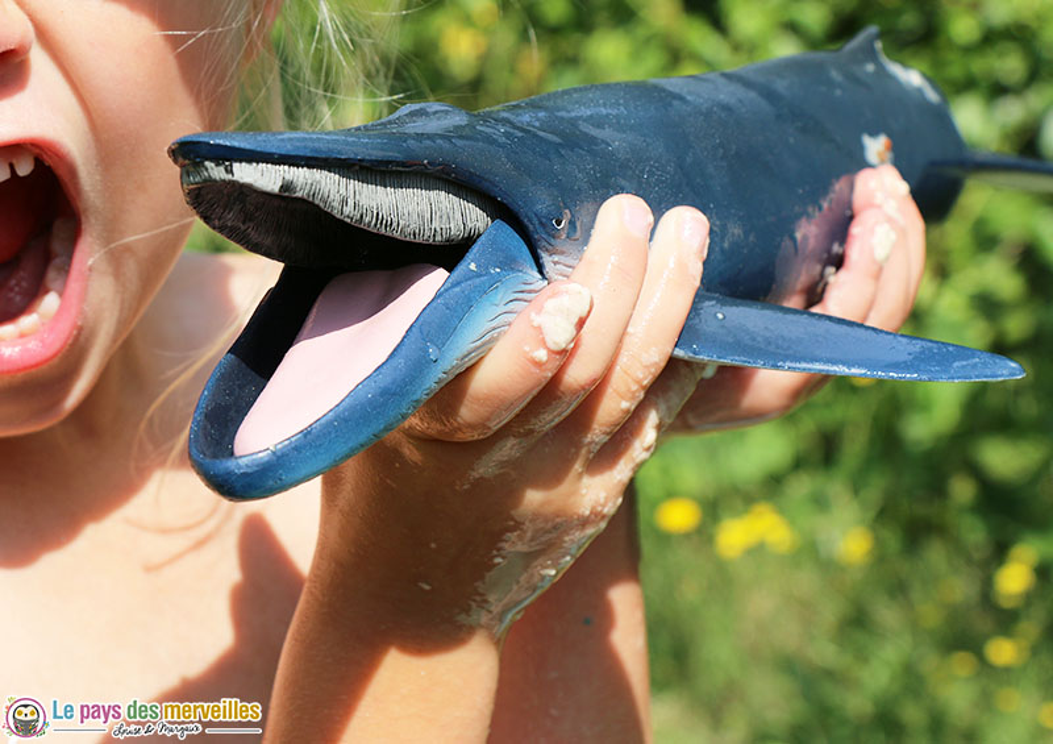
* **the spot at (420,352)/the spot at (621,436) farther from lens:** the spot at (621,436)
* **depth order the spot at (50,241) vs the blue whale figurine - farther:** the spot at (50,241)
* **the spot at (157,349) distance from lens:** 612 millimeters
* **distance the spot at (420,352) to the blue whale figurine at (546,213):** 59 millimeters
